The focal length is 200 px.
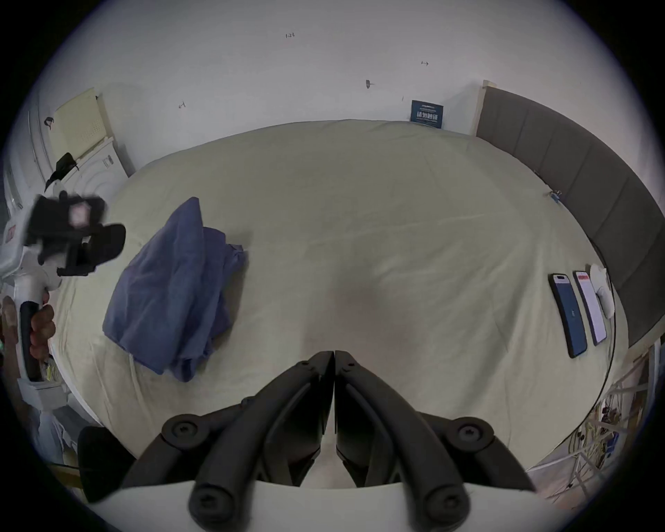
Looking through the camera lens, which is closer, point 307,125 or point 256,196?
point 256,196

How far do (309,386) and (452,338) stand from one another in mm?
168

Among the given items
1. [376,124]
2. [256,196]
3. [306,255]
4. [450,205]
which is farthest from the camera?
[376,124]

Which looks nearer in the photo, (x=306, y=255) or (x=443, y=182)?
(x=306, y=255)

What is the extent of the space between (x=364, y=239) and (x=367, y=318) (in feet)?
0.343

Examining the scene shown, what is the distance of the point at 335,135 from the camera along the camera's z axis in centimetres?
54.4

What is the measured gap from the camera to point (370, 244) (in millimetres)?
246

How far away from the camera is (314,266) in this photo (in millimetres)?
232

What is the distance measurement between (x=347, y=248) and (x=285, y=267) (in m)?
0.080

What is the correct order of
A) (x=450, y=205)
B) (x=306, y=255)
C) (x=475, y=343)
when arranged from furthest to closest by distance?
(x=450, y=205), (x=306, y=255), (x=475, y=343)

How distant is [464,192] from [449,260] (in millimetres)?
202

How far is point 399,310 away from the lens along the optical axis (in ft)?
0.638

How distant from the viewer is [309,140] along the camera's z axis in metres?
0.523

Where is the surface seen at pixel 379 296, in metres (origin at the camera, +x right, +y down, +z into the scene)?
(0.050, 0.033, 0.205)

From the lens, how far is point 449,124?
29.12 inches

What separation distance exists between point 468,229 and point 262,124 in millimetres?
1008

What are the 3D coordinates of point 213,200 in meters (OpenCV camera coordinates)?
(-0.242, -0.135, 0.339)

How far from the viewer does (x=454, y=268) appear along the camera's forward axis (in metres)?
0.219

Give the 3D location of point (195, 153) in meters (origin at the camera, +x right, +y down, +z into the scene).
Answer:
(-0.614, -0.503, 0.646)

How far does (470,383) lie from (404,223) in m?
0.220

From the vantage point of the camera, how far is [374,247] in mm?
243

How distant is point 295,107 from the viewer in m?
0.727

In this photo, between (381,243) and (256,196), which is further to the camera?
(256,196)
